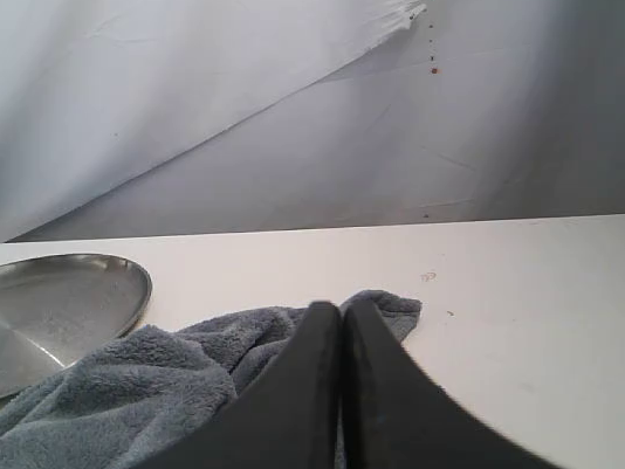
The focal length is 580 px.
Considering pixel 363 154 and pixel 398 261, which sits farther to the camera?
pixel 363 154

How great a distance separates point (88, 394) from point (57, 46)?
723 mm

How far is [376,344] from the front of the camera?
0.096m

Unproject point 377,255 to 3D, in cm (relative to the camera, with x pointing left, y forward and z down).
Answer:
(-7.1, 63.2, 2.3)

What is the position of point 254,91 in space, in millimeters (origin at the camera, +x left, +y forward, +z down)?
(90, 899, -223)

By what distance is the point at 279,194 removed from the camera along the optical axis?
38.75 inches

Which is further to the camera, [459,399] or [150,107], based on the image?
[150,107]

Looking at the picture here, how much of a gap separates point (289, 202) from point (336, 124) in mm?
163

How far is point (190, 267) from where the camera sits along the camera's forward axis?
651 mm

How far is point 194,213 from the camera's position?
1.015m

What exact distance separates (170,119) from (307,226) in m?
0.287

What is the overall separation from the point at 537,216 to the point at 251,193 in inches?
19.05

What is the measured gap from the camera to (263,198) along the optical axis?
990mm

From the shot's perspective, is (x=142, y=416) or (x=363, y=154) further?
(x=363, y=154)

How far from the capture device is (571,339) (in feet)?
1.529

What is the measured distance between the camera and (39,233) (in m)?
1.048

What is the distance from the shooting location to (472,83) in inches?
33.86

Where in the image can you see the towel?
(125, 404)

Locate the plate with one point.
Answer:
[43,317]
